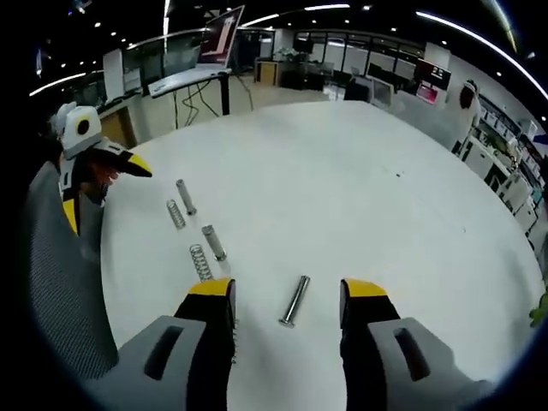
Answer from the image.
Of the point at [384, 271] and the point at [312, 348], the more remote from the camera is the point at [384, 271].
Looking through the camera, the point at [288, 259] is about 211 mm away.
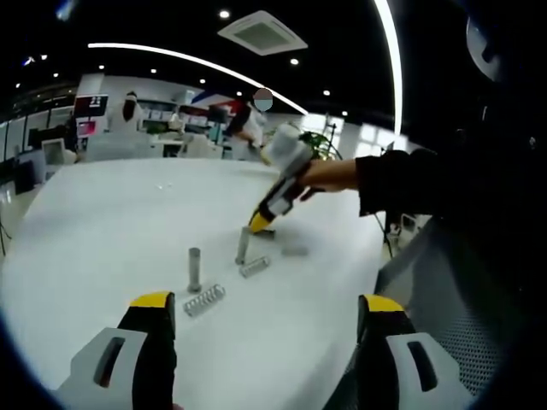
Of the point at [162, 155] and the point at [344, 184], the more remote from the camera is the point at [162, 155].
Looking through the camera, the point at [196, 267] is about 172 mm away.
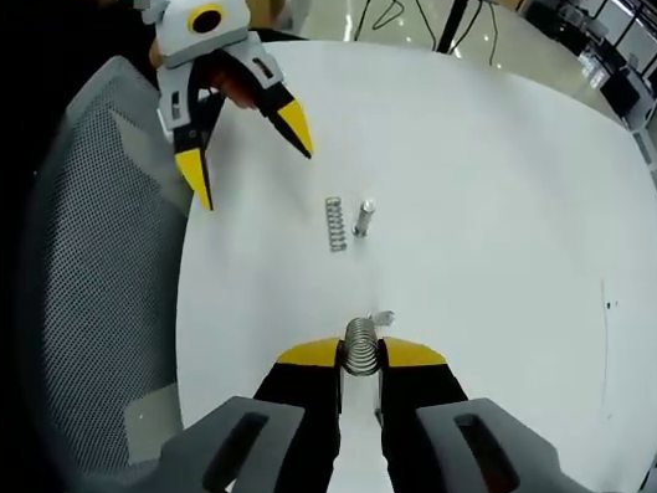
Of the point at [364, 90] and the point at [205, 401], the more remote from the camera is the point at [364, 90].
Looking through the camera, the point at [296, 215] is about 263 mm away.
